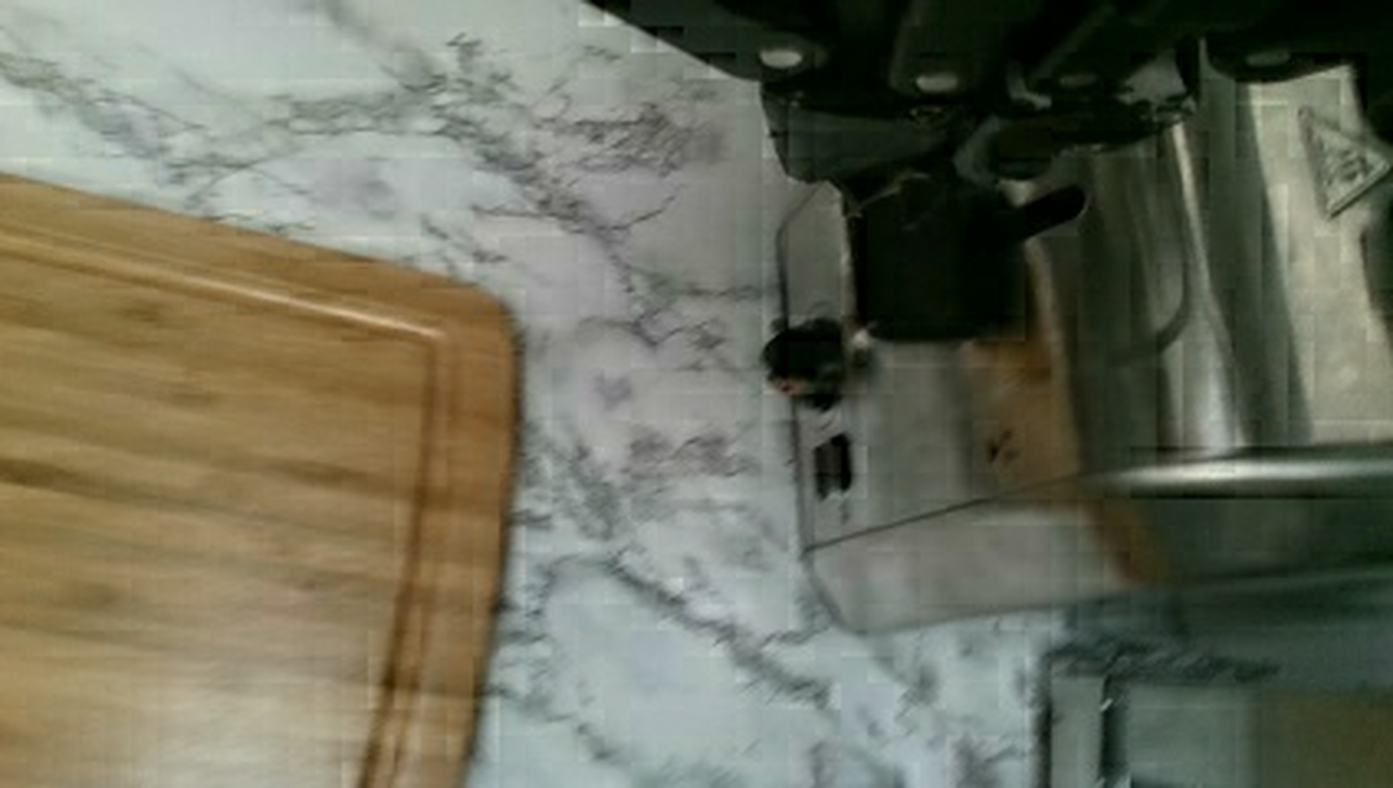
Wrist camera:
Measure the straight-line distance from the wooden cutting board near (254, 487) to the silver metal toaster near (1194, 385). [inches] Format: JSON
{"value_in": 9.7}
